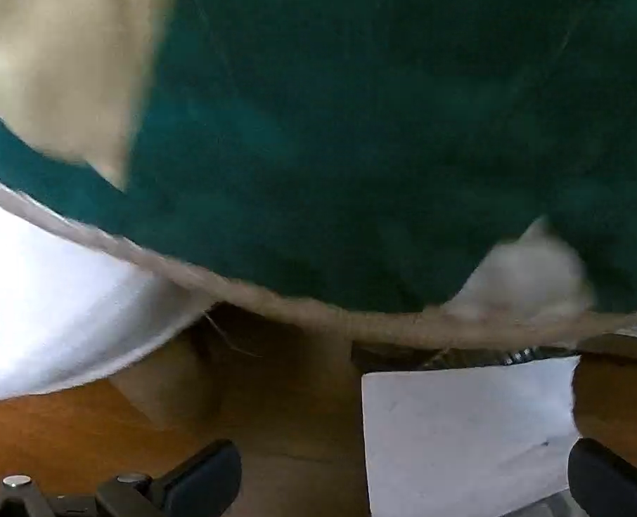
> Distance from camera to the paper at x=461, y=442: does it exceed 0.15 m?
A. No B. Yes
B.
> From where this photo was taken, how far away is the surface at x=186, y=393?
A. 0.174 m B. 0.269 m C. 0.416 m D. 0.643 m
B.
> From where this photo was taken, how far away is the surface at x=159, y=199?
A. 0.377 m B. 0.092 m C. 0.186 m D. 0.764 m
B.
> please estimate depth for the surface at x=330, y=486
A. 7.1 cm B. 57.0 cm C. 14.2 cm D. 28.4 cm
D.
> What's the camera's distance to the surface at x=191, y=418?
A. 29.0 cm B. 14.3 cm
A.
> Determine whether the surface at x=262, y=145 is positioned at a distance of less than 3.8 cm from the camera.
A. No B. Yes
A.
